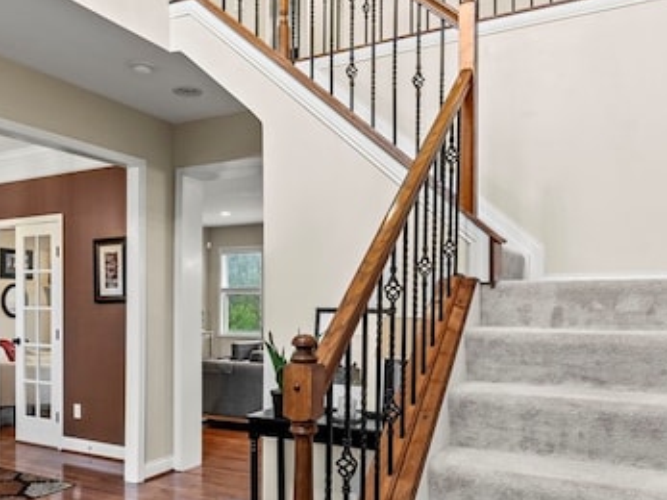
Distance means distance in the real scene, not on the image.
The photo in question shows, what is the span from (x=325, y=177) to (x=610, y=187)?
1510mm

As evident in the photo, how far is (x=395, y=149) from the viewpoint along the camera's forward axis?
294cm

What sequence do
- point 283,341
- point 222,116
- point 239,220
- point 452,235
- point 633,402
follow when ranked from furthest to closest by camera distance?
point 239,220, point 222,116, point 283,341, point 452,235, point 633,402

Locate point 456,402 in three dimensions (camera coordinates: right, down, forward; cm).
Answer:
(44, 55, 216)

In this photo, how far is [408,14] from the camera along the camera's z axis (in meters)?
4.45

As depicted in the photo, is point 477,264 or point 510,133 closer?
point 477,264

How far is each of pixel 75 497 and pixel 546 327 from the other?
3401 millimetres

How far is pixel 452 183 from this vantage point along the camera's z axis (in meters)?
2.53

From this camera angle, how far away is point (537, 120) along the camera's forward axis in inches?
137

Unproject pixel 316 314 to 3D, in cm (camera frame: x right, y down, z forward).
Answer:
(-9, 33, 303)

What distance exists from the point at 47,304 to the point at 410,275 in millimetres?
4292

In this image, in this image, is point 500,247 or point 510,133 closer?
point 500,247

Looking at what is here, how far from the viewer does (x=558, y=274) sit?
3.39m

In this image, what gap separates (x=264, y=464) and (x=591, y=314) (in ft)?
5.48

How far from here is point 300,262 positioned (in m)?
3.15

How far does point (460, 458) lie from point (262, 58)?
230 centimetres

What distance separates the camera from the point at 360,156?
305cm

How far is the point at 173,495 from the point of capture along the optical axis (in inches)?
165

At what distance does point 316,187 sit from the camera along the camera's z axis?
3.15 m

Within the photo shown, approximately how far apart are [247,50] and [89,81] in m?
1.36

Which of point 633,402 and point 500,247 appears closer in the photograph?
point 633,402

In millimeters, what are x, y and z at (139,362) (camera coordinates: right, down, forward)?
(-1513, 880, 4664)

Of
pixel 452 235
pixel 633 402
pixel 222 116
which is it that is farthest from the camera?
pixel 222 116
